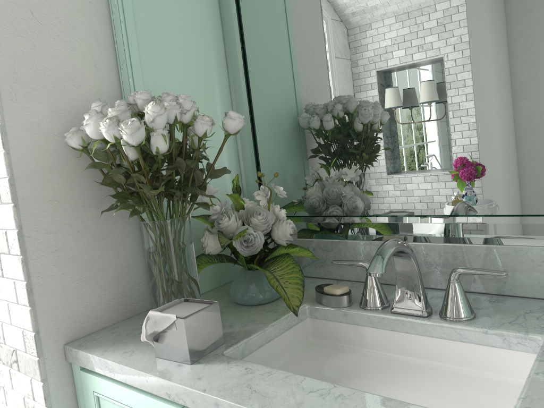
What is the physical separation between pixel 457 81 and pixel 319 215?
599 millimetres

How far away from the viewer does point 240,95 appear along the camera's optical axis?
1690 millimetres

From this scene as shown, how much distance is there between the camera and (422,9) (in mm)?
1267

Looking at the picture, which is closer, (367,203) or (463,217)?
(463,217)

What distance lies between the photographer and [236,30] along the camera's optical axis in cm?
166

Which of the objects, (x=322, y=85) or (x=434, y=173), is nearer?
(x=434, y=173)

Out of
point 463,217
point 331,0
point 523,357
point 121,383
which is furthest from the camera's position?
point 331,0

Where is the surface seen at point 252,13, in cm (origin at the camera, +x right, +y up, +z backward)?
(-7, 59, -163)

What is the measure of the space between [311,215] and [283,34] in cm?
61

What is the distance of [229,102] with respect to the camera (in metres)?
1.72

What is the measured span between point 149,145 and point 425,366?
2.79 ft

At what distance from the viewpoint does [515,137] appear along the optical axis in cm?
117

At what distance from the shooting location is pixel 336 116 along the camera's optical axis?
1.48m

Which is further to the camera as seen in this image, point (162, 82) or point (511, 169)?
point (162, 82)

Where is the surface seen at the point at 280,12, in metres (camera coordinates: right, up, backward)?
(0.03, 0.57, -1.55)

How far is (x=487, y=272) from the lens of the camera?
107 cm

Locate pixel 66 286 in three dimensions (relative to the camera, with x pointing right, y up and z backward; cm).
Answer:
(-56, -28, -127)

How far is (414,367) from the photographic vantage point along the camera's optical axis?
3.72ft

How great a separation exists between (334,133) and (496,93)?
48cm

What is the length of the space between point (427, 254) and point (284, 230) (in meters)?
0.41

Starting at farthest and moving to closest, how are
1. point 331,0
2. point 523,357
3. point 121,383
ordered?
point 331,0, point 121,383, point 523,357

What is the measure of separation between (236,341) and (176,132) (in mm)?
701

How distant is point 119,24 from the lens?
1388 mm
